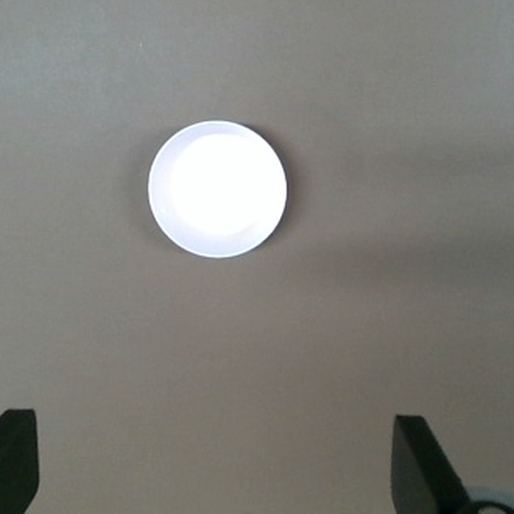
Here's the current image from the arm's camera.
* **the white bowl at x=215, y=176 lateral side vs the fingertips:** left
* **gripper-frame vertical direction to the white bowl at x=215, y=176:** up
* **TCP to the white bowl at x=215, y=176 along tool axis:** 0.405 m
